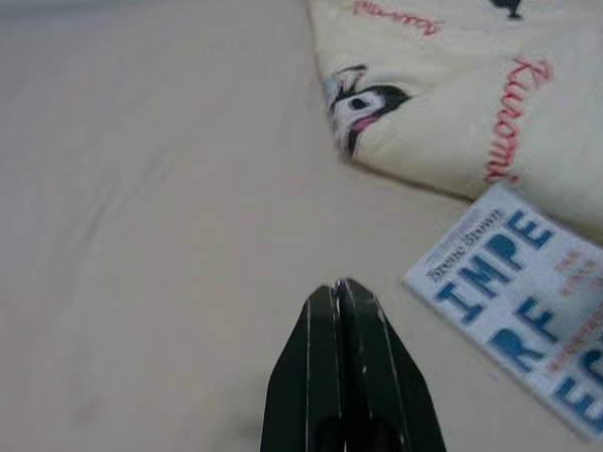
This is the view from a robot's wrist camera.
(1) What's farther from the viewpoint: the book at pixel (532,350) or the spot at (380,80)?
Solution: the spot at (380,80)
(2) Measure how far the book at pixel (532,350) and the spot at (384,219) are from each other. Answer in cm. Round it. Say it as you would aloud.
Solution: nineteen centimetres
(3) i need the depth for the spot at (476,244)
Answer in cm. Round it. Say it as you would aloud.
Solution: forty-one centimetres
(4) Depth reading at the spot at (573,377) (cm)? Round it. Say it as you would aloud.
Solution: thirty-four centimetres
